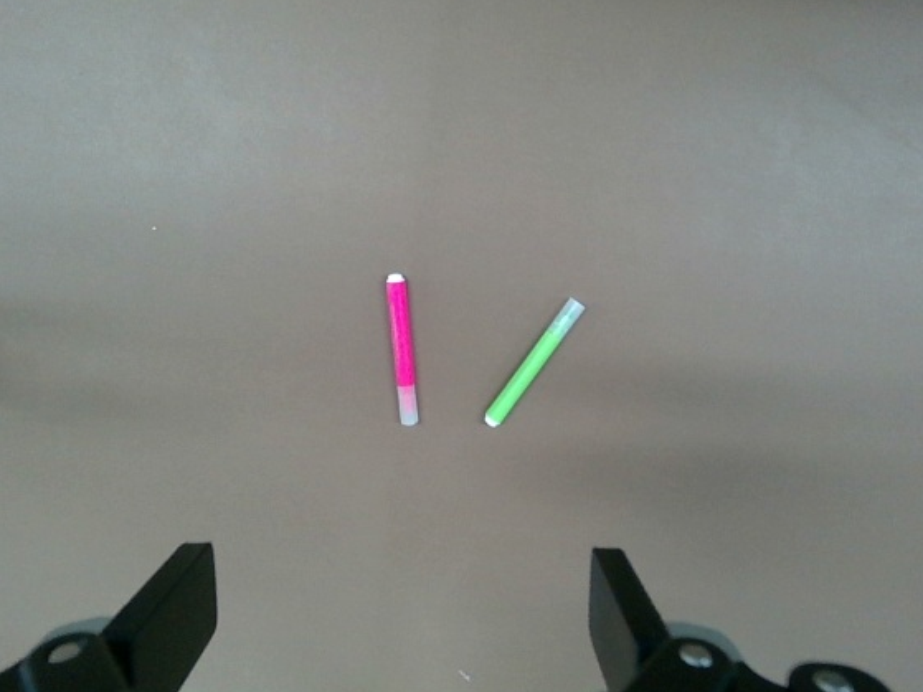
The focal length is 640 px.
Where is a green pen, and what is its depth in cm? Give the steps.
Location: (570, 312)
Edge pixels: (489, 423), (578, 302)
Size in the image = √((578 - 489)² + (423 - 302)²) = 150 px
Real size ≈ 13.1 cm
Distance = focal length · real size / size in the image = 640 · 13.1 / 150 = 55.9 cm
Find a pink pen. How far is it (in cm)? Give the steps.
Location: (393, 286)
Edge pixels: (395, 273), (411, 425)
Size in the image = √((411 - 395)² + (425 - 273)²) = 153 px
Real size ≈ 13.6 cm
Distance = focal length · real size / size in the image = 640 · 13.6 / 153 = 56.9 cm
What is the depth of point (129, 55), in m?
0.520
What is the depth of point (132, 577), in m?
0.605
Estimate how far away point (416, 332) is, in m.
0.560
